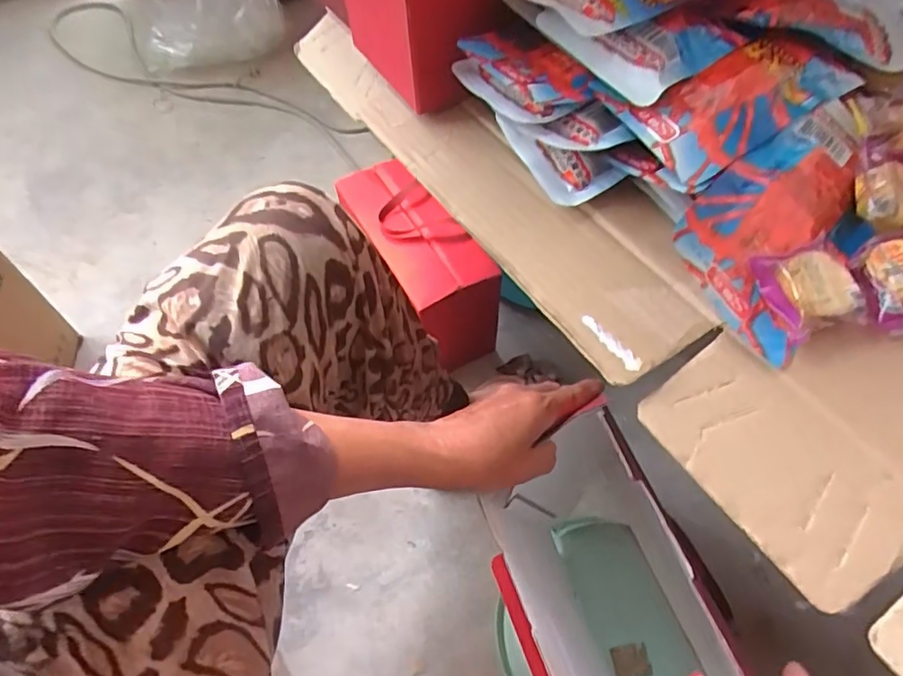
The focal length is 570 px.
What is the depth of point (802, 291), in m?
0.316
